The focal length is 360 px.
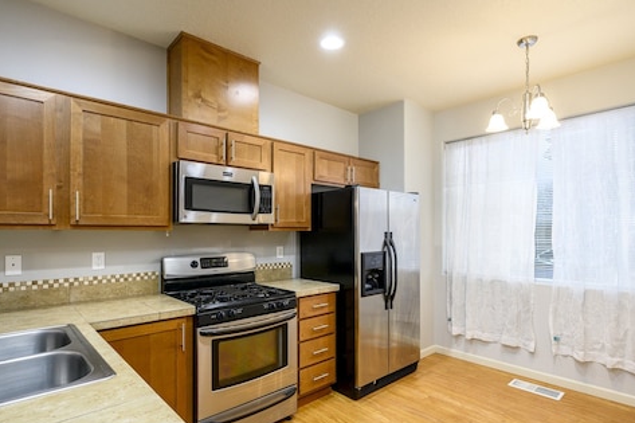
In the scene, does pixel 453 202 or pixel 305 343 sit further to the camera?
pixel 453 202

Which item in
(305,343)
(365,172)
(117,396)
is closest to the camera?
(117,396)

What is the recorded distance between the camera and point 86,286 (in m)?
2.31

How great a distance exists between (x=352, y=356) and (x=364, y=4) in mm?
2592

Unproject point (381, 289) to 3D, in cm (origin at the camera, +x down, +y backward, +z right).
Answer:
(70, -315, 58)

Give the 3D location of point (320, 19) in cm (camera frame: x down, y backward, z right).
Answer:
(-126, -243, 2)

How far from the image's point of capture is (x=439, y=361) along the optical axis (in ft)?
12.3

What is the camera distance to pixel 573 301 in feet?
10.1

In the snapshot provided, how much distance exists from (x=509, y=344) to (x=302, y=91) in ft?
10.7

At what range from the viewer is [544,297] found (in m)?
3.28

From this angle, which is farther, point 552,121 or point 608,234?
point 608,234

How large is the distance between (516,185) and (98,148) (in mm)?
3527

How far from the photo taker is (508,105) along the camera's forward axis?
3.60 m

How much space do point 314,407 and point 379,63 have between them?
2861 millimetres

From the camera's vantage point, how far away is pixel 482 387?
123 inches

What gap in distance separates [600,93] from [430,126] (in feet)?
5.09

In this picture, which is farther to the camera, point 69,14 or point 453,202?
point 453,202

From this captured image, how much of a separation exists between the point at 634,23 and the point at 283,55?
2426mm

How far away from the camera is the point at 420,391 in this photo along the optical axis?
305 cm

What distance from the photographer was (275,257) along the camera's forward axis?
11.2ft

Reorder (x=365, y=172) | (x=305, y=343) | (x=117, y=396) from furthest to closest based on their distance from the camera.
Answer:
(x=365, y=172) > (x=305, y=343) > (x=117, y=396)

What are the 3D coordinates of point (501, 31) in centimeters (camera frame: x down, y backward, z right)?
(-124, -255, 128)

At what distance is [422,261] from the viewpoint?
3936 millimetres
